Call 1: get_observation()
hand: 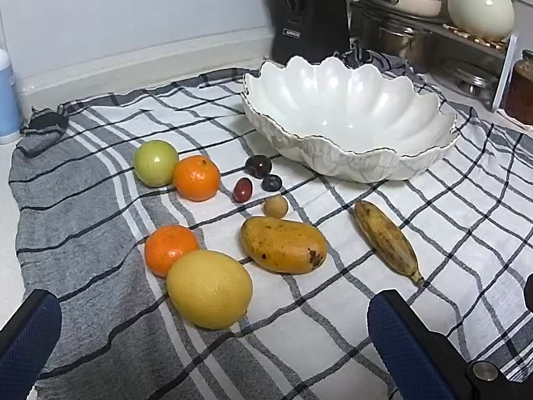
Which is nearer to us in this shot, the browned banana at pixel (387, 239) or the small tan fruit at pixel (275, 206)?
The browned banana
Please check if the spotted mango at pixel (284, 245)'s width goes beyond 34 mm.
Yep
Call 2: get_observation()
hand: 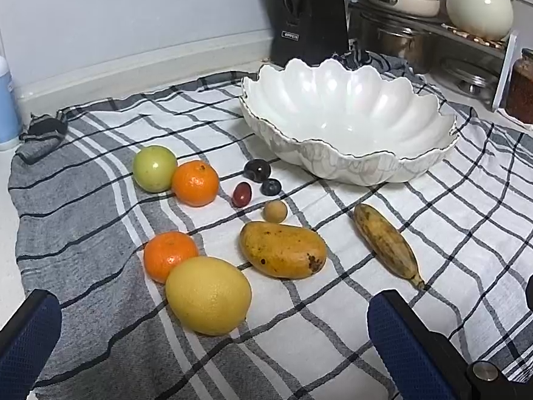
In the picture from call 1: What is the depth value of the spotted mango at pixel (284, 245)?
Roughly 291 mm
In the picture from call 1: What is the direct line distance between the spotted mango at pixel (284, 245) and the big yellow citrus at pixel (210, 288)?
Roughly 79 mm
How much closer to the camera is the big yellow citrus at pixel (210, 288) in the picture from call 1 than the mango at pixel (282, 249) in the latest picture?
49 mm
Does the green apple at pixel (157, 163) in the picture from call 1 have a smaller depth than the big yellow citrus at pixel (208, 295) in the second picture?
Nope
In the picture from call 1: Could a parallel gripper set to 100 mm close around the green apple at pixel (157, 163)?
Yep
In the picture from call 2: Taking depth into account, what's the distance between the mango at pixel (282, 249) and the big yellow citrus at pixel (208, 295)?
Roughly 80 mm
